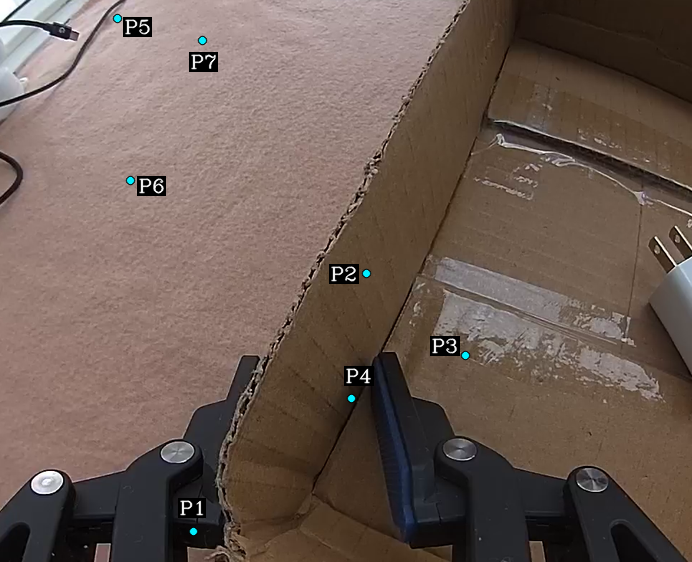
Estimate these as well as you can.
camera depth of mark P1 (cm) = 6.6
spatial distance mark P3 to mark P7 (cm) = 24.1
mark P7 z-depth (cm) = 23.9
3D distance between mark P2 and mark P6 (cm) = 14.2
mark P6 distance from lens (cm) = 18.8
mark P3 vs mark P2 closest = mark P2
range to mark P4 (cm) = 12.5
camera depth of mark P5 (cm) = 28.0
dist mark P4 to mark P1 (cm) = 6.6
